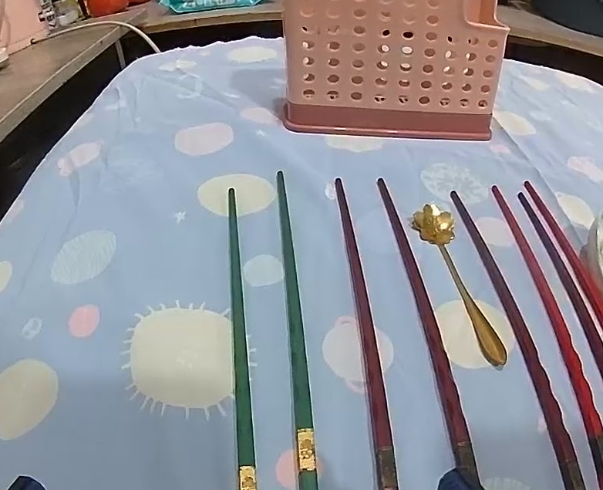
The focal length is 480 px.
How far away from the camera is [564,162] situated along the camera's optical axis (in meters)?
0.379

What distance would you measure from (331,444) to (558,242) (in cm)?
21.4

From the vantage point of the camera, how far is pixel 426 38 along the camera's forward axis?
13.52 inches

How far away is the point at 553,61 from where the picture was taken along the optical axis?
811mm

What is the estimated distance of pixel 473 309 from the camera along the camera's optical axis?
0.811 feet

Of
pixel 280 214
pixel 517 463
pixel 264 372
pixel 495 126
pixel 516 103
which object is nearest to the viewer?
pixel 517 463

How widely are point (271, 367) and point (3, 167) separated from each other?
0.370m

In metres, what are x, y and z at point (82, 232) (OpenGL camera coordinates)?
(-0.148, 0.013, -0.300)

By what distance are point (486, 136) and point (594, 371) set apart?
0.248 meters

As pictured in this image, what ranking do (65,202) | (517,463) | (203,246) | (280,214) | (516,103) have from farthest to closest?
1. (516,103)
2. (65,202)
3. (280,214)
4. (203,246)
5. (517,463)

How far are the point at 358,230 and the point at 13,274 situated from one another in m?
0.228

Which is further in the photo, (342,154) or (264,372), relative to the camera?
(342,154)

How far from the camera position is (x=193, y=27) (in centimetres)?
73.8

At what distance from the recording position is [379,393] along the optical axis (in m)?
0.205

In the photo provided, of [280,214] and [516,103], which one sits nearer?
[280,214]

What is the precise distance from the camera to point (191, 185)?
0.336 m

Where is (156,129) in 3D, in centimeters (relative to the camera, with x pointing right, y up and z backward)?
(-12.7, 10.8, -40.7)

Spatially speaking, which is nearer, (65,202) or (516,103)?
(65,202)

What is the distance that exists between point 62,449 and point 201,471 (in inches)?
2.68

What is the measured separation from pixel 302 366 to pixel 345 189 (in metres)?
0.149

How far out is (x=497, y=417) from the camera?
196mm

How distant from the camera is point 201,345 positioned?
0.228 meters

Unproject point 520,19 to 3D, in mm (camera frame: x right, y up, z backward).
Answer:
(420, 442, -763)
